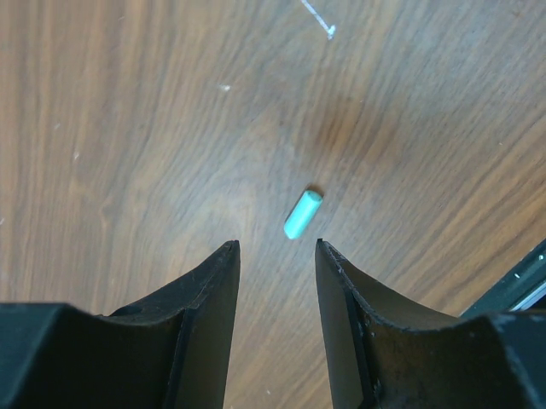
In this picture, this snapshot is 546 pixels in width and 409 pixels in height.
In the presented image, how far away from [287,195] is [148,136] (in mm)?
96

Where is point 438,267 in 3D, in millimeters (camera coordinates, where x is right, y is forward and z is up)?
(102, 214, -37)

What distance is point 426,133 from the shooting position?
0.180m

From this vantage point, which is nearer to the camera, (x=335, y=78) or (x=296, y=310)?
(x=335, y=78)

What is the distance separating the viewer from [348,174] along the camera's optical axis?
19.8 centimetres

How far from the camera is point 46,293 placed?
0.298 metres

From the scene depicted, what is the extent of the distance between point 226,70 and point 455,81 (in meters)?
0.120

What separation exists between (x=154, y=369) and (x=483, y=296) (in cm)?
22.7

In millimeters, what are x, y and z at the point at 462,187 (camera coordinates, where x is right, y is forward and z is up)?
(104, 190, 13)

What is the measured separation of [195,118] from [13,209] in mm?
179

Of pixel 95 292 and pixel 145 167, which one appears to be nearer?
pixel 145 167

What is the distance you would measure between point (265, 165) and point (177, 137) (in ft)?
0.191

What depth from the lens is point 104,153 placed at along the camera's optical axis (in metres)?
0.223

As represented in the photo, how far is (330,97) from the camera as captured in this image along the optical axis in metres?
0.182

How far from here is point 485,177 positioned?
0.606 feet

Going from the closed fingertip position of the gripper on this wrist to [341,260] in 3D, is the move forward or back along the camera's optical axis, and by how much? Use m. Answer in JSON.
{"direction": "back", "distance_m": 0.030}

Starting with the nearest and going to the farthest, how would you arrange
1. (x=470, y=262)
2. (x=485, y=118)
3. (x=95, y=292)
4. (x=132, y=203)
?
(x=485, y=118)
(x=470, y=262)
(x=132, y=203)
(x=95, y=292)

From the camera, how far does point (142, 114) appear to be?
0.206 meters

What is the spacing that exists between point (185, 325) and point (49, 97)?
217 millimetres

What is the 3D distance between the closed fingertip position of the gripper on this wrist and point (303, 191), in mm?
68

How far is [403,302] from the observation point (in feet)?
0.273

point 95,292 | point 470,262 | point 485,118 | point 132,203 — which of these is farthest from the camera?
point 95,292

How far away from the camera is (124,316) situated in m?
0.068

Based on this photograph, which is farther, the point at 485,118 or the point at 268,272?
the point at 268,272

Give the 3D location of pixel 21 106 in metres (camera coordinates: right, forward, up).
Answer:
(-0.171, 0.219, 0.068)

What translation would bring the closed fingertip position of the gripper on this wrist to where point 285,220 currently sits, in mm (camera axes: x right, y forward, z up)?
(5, 71, 11)

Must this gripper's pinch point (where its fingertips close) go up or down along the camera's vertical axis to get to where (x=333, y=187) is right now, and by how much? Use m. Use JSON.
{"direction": "up", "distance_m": 0.032}
